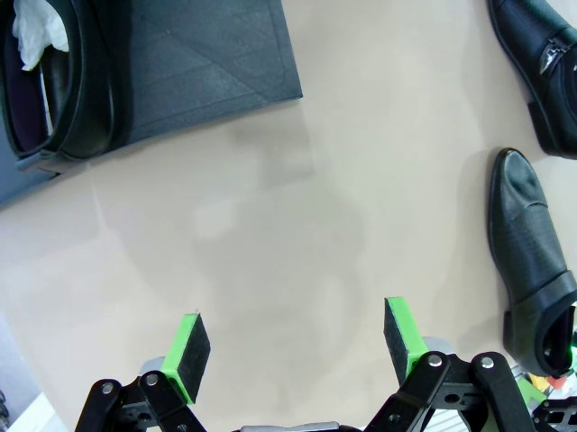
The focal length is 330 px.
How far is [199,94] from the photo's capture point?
0.737ft

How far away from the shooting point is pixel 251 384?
0.334 meters

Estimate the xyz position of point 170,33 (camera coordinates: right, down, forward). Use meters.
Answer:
(-0.089, -0.140, 0.204)

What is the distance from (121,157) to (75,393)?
324mm

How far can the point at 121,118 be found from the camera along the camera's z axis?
0.223 meters

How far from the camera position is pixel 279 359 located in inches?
13.02

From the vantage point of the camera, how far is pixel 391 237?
31.6cm

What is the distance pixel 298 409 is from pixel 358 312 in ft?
0.468

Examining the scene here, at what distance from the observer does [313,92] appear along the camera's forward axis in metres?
0.291

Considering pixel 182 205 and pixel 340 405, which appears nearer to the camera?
pixel 182 205

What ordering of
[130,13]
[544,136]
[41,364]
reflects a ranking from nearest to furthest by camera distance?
[130,13] < [544,136] < [41,364]

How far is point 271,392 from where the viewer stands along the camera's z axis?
337 mm

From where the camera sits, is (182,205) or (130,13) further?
(182,205)

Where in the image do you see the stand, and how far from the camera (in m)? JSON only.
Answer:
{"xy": [207, 63], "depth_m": 0.217}

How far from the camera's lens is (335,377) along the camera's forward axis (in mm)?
338

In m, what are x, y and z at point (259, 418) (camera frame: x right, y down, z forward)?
(-0.037, 0.236, 0.343)

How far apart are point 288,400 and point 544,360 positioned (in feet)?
0.988

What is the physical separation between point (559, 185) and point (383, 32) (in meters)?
0.294
